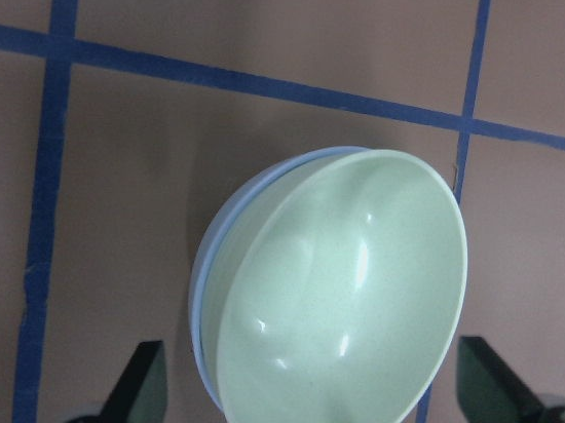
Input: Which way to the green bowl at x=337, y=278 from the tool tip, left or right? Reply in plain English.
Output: It's right for the green bowl.
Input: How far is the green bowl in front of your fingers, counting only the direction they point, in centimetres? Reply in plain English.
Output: Looks like 9.8 centimetres.
